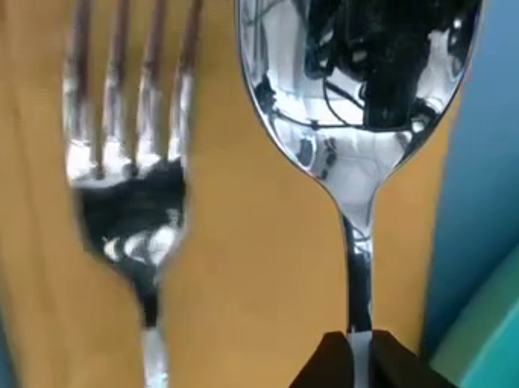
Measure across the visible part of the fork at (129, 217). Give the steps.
Physical size ~ 2.4 cm
Edge pixels: (80, 215), (186, 221)
Apparent size = sqrt((186 - 80)**2 + (221 - 215)**2) = 106 px
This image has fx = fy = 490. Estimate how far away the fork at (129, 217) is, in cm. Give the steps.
Depth = focal length * physical size / apparent size = 490 * 2.4 / 106 = 11.1 cm
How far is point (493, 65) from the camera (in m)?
0.147
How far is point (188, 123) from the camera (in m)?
0.115
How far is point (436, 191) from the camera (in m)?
0.153
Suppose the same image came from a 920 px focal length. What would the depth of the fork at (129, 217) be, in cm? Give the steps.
Depth = focal length * physical size / apparent size = 920 * 2.4 / 106 = 20.8 cm
